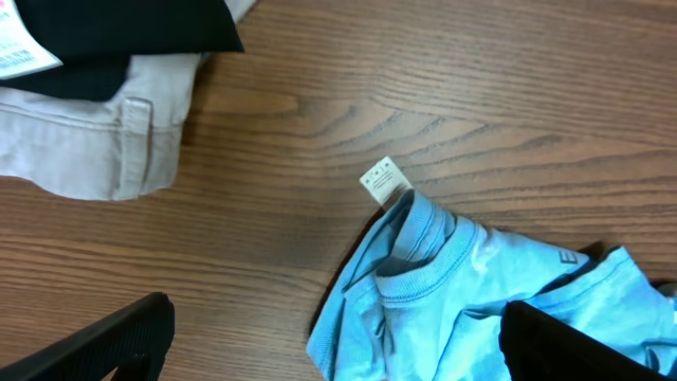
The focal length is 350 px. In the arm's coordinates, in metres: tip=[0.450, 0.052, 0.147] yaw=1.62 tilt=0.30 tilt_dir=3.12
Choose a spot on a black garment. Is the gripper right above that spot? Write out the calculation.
Black garment: pixel (92, 32)
Spot straight below the gripper: (334, 204)
Offset right in the image ≈ -0.087 m
Offset up in the image ≈ 0.084 m
Image right, in the arm's axes = (cos(yaw), sin(yaw)) = (cos(1.62), sin(1.62)) = (-0.049, 0.999)
Image up, in the arm's axes = (-sin(yaw), cos(yaw)) = (-0.999, -0.049)
Move = offset right * image right + offset up * image up = -0.087 * (-0.049, 0.999) + 0.084 * (-0.999, -0.049) = (-0.080, -0.091) m
New position = tip + move = (0.450, 0.052) + (-0.080, -0.091) = (0.370, -0.039) m
Length of the move = sqrt((-0.080)^2 + (-0.091)^2) = 0.121 m
Lined up (within 0.02 m)? 0.121 >= 0.02, so no
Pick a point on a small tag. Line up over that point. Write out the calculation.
Small tag: pixel (384, 180)
Spot straight below the gripper: (334, 204)
Offset right in the image ≈ 0.036 m
Offset up in the image ≈ 0.018 m
Image right, in the arm's axes = (cos(yaw), sin(yaw)) = (cos(1.62), sin(1.62)) = (-0.049, 0.999)
Image up, in the arm's axes = (-sin(yaw), cos(yaw)) = (-0.999, -0.049)
Move = offset right * image right + offset up * image up = 0.036 * (-0.049, 0.999) + 0.018 * (-0.999, -0.049) = (-0.020, 0.035) m
New position = tip + move = (0.450, 0.052) + (-0.020, 0.035) = (0.430, 0.087) m
Length of the move = sqrt((-0.020)^2 + 0.035^2) = 0.040 m
Lined up to begin with (within 0.02 m)? 0.040 >= 0.02, so no
